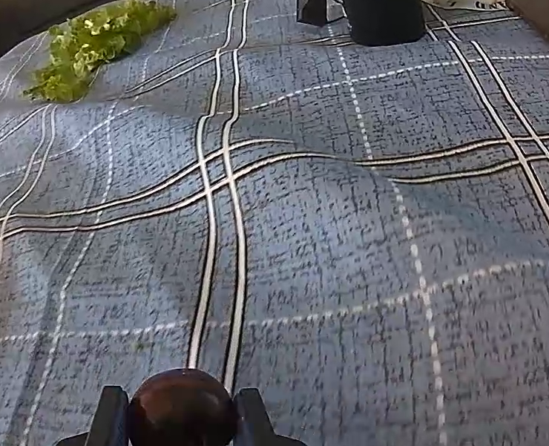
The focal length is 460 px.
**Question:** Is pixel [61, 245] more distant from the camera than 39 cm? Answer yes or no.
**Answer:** no

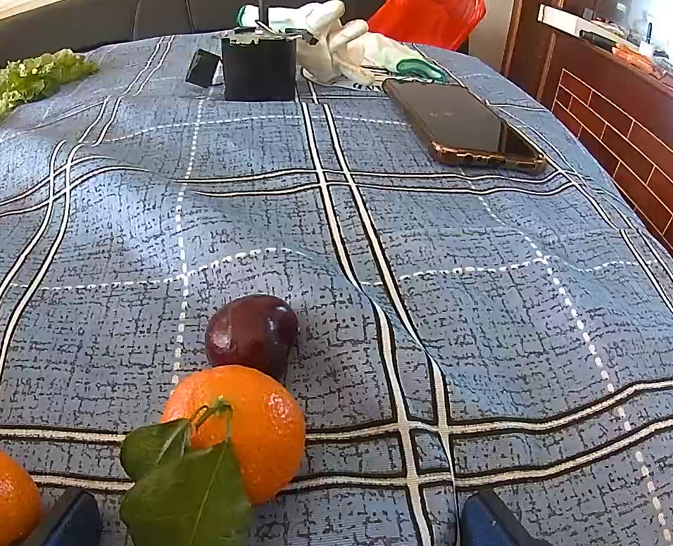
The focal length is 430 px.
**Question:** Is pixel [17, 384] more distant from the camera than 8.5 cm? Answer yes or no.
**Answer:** yes

